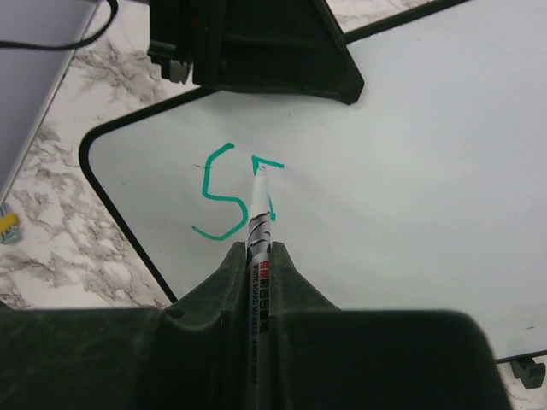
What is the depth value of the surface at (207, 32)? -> 0.136 meters
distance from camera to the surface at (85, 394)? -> 0.031 meters
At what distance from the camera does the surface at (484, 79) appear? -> 0.179 meters
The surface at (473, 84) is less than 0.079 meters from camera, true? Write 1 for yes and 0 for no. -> 0
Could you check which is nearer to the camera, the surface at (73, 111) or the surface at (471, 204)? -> The surface at (471, 204)
